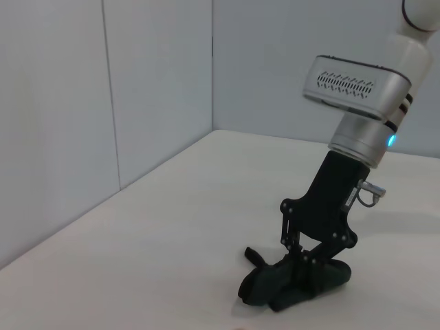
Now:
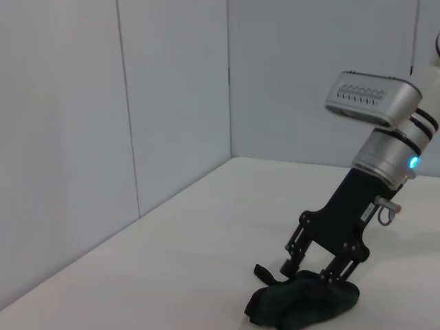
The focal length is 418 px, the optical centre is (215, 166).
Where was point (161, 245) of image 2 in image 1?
[143, 219]
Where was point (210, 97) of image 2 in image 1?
[192, 67]
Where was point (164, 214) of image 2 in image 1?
[145, 187]
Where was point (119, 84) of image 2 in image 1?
[101, 52]
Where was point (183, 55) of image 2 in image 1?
[167, 23]
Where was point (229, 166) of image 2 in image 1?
[211, 138]
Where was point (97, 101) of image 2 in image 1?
[77, 69]
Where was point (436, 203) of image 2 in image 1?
[412, 181]
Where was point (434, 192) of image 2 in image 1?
[410, 169]
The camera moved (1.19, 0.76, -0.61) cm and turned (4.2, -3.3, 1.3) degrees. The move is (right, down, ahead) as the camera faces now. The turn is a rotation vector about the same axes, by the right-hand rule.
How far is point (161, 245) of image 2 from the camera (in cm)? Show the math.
In image 1: (143, 219)
Lens distortion: small
Without the rotation = (143, 219) rotated by (-4.2, 3.3, -1.3) degrees = (168, 251)
Parallax in x = 168 - 161 = 7 px, too small to triangulate
Estimated depth ≈ 64.3 cm
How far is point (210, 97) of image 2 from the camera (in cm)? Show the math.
In image 1: (192, 67)
Lens distortion: small
Without the rotation = (192, 67) rotated by (-4.2, 3.3, -1.3) degrees = (214, 99)
Parallax in x = 214 - 210 = 4 px, too small to triangulate
Estimated depth ≈ 91.3 cm
